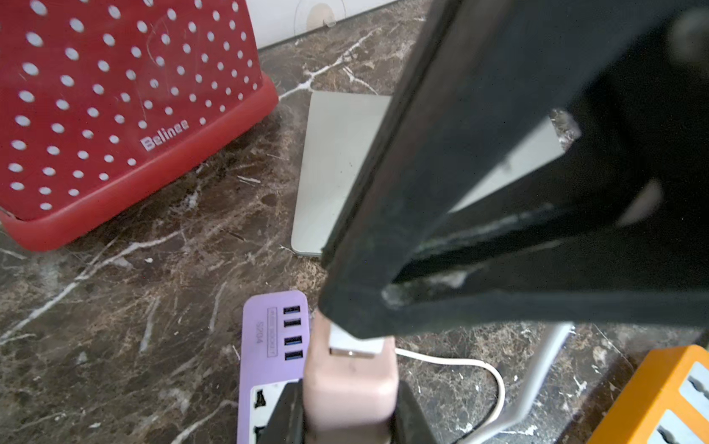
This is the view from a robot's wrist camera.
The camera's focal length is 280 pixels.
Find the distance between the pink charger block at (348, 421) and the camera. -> 7.3 centimetres
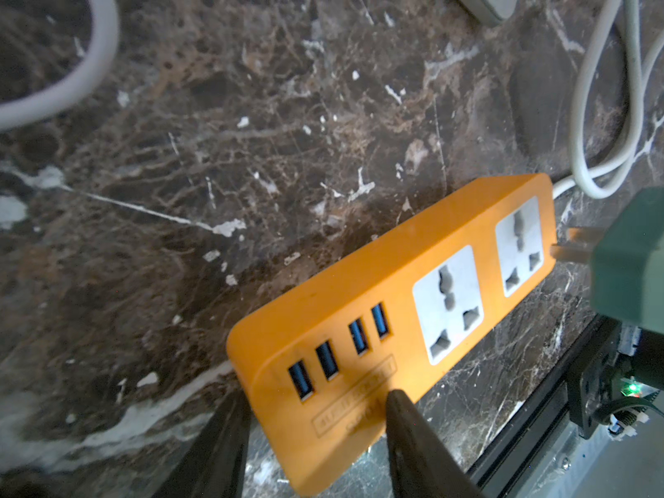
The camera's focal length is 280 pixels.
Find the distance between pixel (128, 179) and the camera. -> 7.8 centimetres
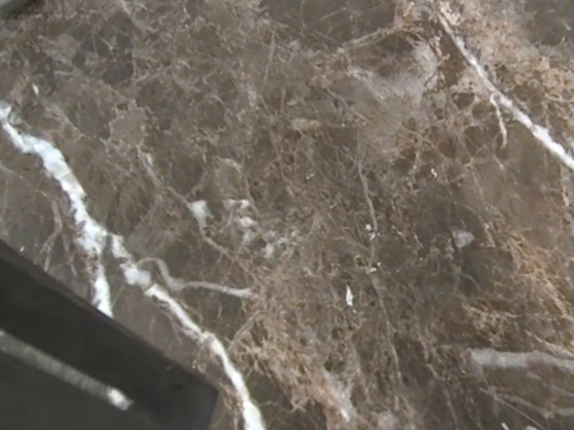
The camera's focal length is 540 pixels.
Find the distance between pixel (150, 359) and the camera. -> 12.6 centimetres
